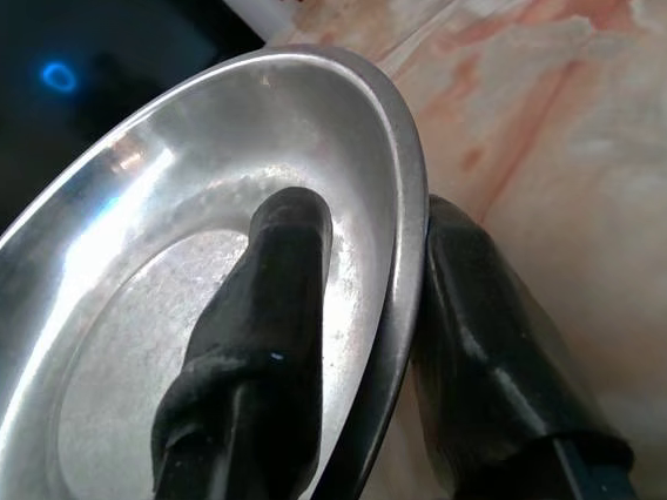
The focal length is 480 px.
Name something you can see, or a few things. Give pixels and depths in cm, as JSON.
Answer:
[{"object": "plate", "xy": [145, 301], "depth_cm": 17.7}]

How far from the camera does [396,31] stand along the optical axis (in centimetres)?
35.9

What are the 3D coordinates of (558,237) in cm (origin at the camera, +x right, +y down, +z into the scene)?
(6.8, -0.4, 14.1)

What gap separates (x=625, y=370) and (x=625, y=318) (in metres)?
0.01

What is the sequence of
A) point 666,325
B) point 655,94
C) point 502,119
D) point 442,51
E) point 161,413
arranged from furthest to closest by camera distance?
1. point 442,51
2. point 502,119
3. point 655,94
4. point 666,325
5. point 161,413

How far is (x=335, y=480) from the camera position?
0.06 metres

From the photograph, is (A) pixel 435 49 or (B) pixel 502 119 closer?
(B) pixel 502 119

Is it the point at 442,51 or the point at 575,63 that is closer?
the point at 575,63

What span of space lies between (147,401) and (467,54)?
224 millimetres

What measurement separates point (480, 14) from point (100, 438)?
277mm

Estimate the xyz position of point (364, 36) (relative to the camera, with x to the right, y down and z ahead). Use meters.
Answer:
(0.027, -0.188, 0.417)

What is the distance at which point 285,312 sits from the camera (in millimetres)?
63

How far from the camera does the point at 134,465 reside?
0.447ft

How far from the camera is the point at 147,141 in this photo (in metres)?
0.19

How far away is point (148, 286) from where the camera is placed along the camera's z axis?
18.1 centimetres

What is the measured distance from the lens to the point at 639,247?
0.12 m

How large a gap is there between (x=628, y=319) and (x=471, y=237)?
66mm

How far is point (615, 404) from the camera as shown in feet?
0.34
